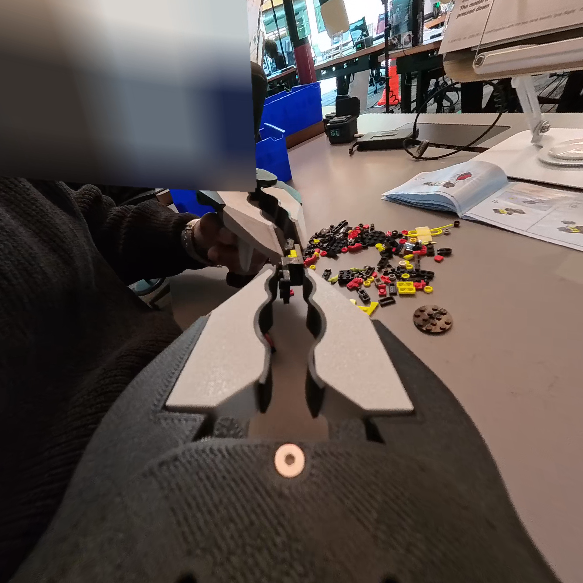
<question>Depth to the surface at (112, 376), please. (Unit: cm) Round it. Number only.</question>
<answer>19</answer>
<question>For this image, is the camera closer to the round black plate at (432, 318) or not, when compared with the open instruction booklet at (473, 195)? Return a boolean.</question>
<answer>true</answer>
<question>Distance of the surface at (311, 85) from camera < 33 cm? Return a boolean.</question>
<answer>false</answer>
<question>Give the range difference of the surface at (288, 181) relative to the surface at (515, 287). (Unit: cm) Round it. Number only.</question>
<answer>38</answer>
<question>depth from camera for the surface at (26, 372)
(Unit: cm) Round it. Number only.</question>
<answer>16</answer>
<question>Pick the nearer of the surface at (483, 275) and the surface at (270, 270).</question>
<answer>surface at (270, 270)</answer>
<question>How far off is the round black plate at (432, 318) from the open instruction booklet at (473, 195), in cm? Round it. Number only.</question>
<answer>21</answer>
